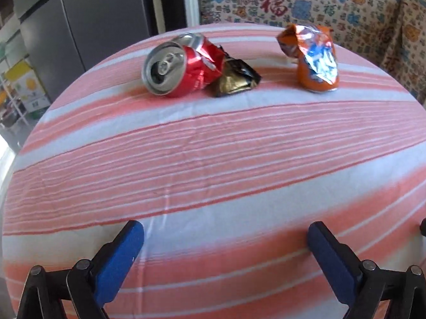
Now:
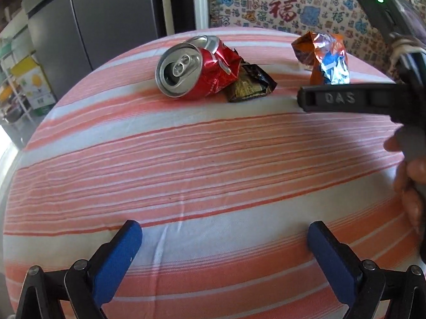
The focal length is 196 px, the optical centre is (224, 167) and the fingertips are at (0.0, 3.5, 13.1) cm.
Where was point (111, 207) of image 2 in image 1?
[101, 203]
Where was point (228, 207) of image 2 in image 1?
[211, 200]
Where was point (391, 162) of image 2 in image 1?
[381, 152]
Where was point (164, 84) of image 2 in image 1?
[151, 83]
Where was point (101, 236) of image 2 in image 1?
[93, 231]
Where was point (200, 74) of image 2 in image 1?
[185, 72]
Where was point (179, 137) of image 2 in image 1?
[164, 133]
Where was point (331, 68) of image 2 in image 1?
[316, 60]
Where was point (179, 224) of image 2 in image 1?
[164, 217]
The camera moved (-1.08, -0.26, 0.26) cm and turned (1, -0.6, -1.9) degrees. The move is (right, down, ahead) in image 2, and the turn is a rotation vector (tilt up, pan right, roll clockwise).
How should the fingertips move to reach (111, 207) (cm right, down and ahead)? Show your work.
In image 1: (101, 203)
Lens distortion: too large to triangulate
Depth by eye ≈ 12.6 cm
Right of the camera ≈ -8.4 cm
Down from the camera ≈ 3.0 cm
Offset = (right, down, depth) - fingertips = (-8.4, 3.0, 12.6) - (0.0, 3.5, 13.1) = (-8.4, -0.5, -0.5) cm
Would the fingertips close on that exact spot? no
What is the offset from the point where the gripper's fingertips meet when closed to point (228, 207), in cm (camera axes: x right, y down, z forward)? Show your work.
In image 1: (211, 200)
Lens distortion: small
Corrected for the turn = (211, 200) rotated by (-1, 0.6, 1.9) degrees = (212, 203)
Shift in x = 212 - 228 = -16 px
Pixels from centre = 212 - 224 = -12 px
Depth = (focal length · move right - pixels from centre · move ahead) / shift = (196 · (-1.08) - (-12) · 0.26) / (-16) = (-211.68 - (-3.12)) / (-16) = -208.56 / (-16) = 13.0 cm
Right of the camera = (x - centre x) · depth / focal length = (228 - 224) · 13.0 / 196 = 0.3 cm
Down from the camera = (y - centre y) · depth / focal length = (207 - 167) · 13.0 / 196 = 2.7 cm
Offset = (right, down, depth) - fingertips = (0.3, 2.7, 13.0) - (0.0, 3.5, 13.1) = (0.3, -0.8, -0.1) cm
Would the fingertips close on that exact spot? yes
